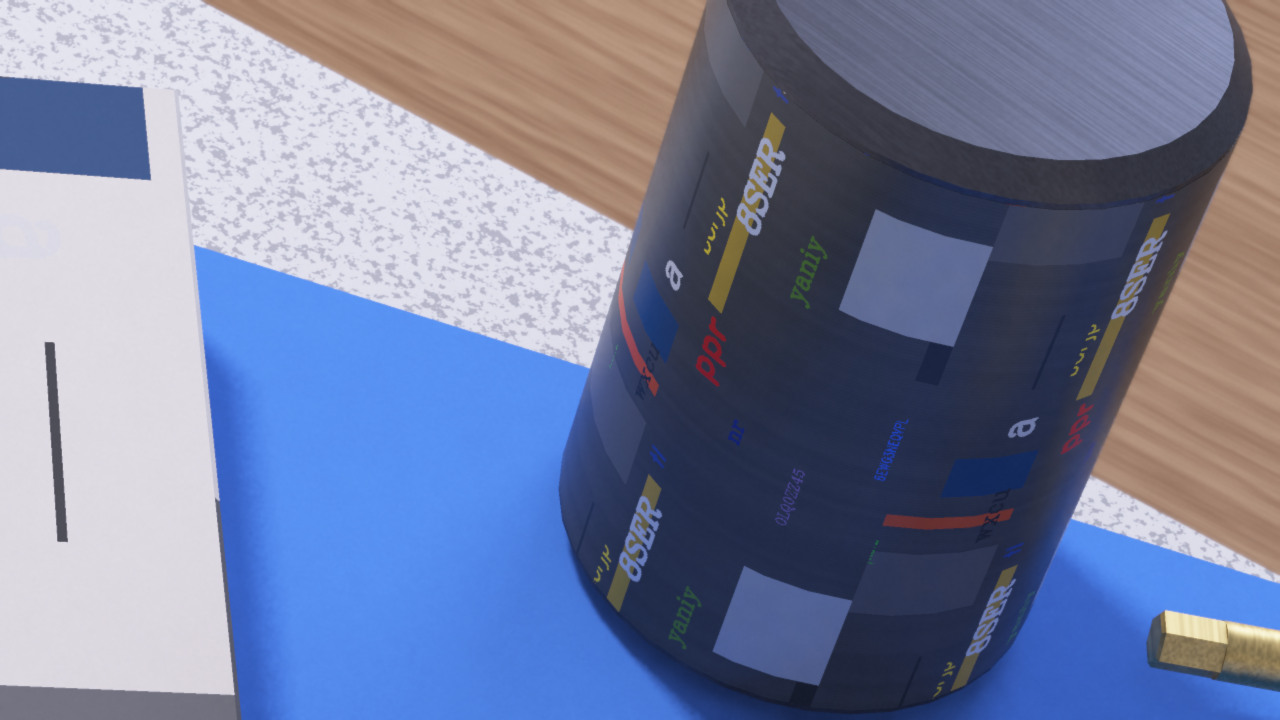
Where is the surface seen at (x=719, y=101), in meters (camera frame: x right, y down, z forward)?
(0.011, -0.034, 0.566)

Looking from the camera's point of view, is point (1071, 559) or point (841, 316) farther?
point (1071, 559)

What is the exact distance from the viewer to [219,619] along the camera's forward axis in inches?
21.87

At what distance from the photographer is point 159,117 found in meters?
0.622

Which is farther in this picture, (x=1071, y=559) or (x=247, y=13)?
(x=247, y=13)

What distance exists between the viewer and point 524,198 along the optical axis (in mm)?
687

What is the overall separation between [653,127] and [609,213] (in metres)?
0.063

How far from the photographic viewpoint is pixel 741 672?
61.2cm

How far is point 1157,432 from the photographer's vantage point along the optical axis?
69.40 inches

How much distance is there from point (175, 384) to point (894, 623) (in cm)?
10.7

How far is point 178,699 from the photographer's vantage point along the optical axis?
0.544 metres

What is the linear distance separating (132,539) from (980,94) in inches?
4.96

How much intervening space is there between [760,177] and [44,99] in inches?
4.67

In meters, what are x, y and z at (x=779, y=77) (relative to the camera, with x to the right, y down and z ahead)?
(0.018, -0.037, 0.553)

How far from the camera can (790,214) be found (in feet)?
1.838

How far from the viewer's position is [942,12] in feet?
1.851

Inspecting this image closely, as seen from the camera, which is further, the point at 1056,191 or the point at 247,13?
the point at 247,13
